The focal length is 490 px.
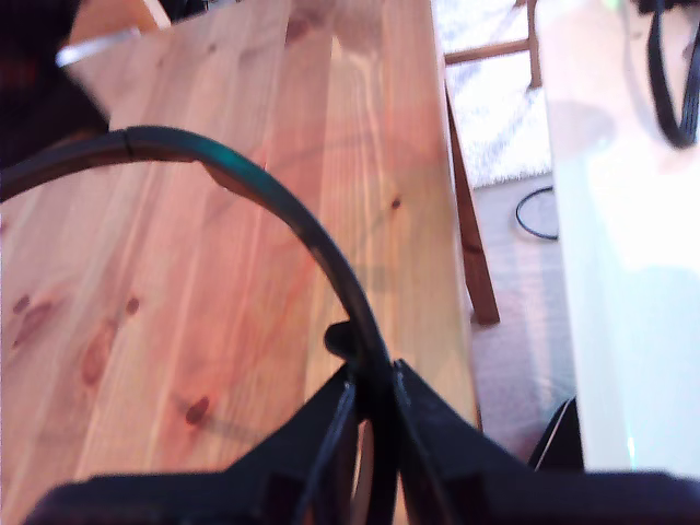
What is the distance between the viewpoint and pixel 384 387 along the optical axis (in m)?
0.12

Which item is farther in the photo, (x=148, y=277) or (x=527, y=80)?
(x=527, y=80)

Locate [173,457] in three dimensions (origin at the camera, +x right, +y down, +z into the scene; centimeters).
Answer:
(-10.0, 10.3, 27.0)

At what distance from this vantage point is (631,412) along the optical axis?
20.0cm

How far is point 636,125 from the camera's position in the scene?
267 millimetres

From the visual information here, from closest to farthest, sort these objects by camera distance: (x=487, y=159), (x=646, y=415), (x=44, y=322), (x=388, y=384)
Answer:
(x=388, y=384) → (x=646, y=415) → (x=44, y=322) → (x=487, y=159)

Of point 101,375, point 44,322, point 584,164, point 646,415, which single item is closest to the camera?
point 646,415

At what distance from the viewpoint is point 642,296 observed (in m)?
0.22

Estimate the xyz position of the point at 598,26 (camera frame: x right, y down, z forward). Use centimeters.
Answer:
(15.1, -15.2, 31.2)

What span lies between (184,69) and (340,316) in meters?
0.35

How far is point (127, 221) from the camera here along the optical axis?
39.2 cm

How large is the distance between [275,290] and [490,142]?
117.2 centimetres

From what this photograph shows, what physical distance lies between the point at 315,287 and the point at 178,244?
124 millimetres

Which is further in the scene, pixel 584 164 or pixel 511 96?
pixel 511 96

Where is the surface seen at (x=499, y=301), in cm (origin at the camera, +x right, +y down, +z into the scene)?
(31.9, 7.4, 111.4)

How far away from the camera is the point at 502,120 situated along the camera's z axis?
4.470 ft

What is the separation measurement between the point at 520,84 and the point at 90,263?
1314 millimetres

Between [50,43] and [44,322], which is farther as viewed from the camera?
[44,322]

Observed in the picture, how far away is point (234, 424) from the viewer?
0.27 m

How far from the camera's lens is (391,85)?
1.217ft

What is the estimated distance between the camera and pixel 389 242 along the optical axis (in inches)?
11.62

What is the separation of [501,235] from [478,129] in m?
0.37

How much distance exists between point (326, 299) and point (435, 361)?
7.7 centimetres
